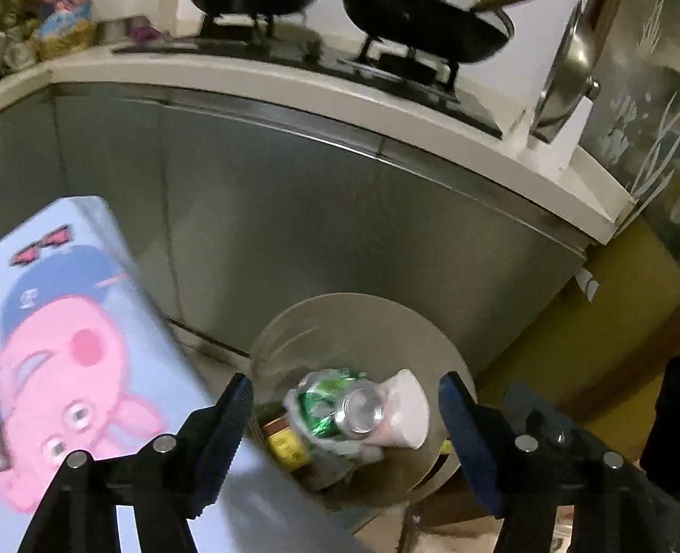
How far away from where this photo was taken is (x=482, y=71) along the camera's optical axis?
690mm

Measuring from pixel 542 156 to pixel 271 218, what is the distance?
0.470 m

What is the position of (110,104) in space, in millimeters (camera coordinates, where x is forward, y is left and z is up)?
(447, 440, 335)

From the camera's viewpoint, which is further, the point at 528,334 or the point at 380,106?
the point at 528,334

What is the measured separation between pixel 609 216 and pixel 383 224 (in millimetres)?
356

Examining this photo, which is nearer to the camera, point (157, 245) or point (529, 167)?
point (529, 167)

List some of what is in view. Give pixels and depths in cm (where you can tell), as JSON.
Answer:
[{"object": "white paper cup", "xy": [408, 417], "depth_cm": 31.7}, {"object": "light-blue cartoon cloth", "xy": [83, 353], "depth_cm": 18.4}, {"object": "crushed green can", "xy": [344, 401]}, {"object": "yellow-labelled jar", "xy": [286, 441], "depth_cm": 25.9}, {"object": "round beige trash bin", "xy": [350, 310], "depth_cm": 34.7}]

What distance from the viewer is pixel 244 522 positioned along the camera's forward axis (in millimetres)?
149

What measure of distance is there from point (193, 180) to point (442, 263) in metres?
0.449

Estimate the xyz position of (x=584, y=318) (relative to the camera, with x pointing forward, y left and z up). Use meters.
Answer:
(0.405, -0.384, -0.061)

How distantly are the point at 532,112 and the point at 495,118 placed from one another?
0.302ft

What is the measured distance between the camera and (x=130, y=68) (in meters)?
0.388

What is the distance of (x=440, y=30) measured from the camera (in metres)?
0.376

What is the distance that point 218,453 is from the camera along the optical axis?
77 mm

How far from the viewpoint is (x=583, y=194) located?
37.8cm

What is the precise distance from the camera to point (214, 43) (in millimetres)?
478

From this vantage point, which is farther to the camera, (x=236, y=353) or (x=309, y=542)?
(x=236, y=353)

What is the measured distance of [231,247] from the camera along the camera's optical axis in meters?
0.601
